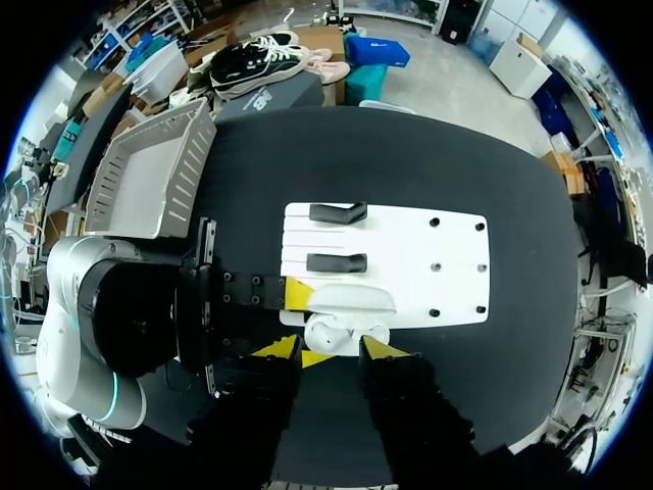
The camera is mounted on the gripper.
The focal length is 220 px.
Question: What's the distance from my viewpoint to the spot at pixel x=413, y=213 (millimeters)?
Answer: 272 millimeters

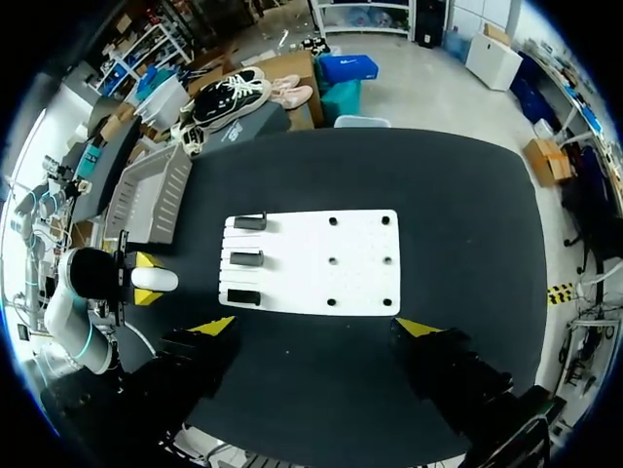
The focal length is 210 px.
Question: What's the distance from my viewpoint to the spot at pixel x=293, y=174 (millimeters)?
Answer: 359 millimeters

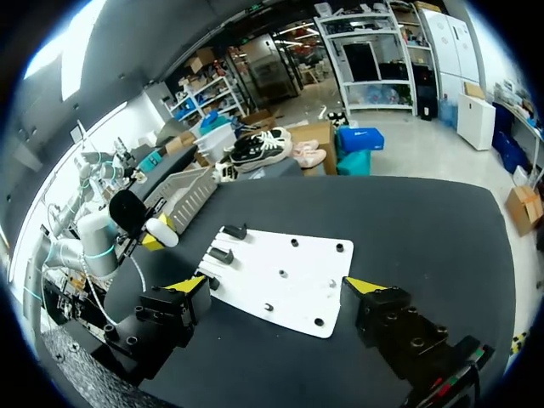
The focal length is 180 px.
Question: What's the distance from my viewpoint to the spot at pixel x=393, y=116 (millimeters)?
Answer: 2045 millimeters

